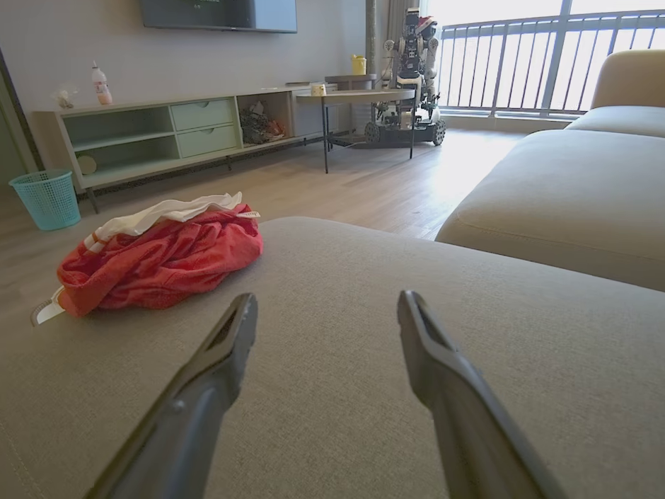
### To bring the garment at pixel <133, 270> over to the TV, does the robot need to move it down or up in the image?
up

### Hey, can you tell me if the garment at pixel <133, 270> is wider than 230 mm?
no

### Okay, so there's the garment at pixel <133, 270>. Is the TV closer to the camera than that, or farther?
farther

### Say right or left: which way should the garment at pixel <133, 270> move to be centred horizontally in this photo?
right

